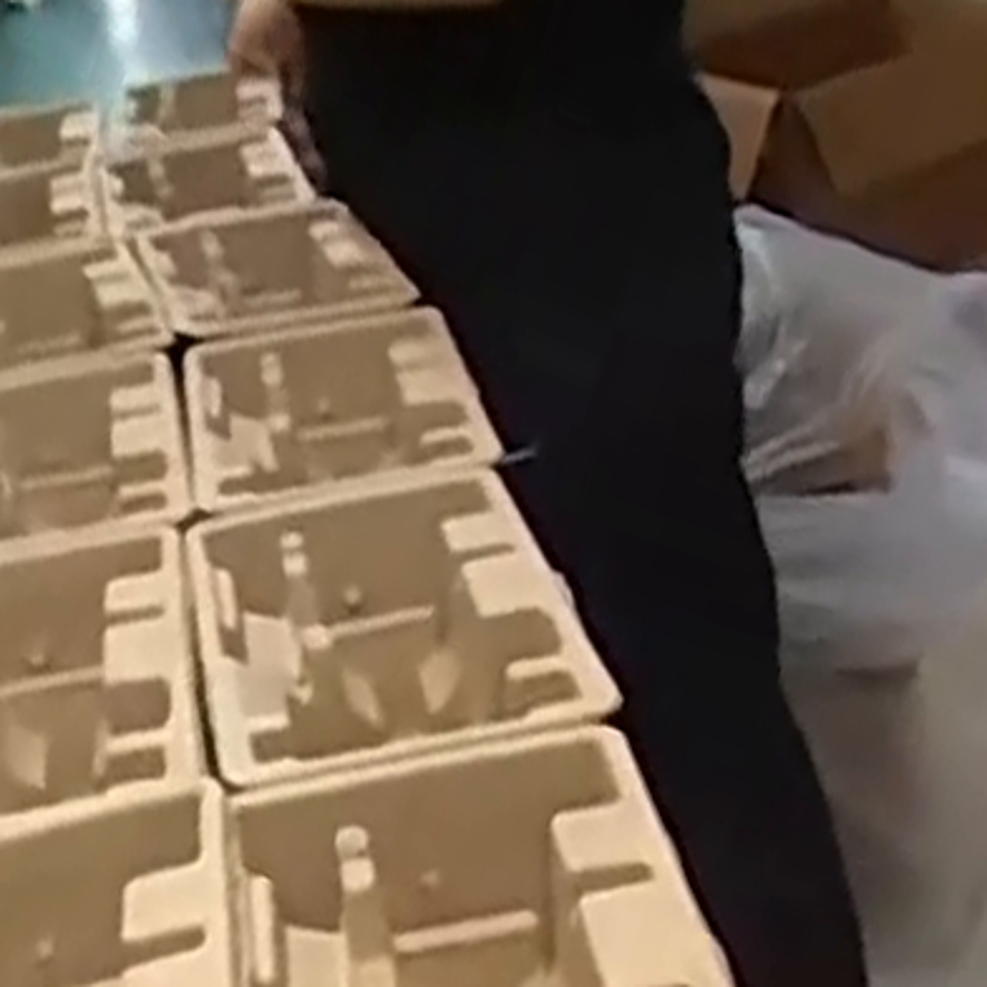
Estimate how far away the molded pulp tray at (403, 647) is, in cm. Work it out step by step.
Endpoints: (199, 658), (567, 587)
Real span ≈ 15.7 cm
Span in pixels = √((567 − 199)² + (658 − 587)²) = 375 px
Focal length ≈ 1920 px
Depth = focal length × real span ÷ span in pixels = 1920 × 15.7 ÷ 375 = 80.4 cm
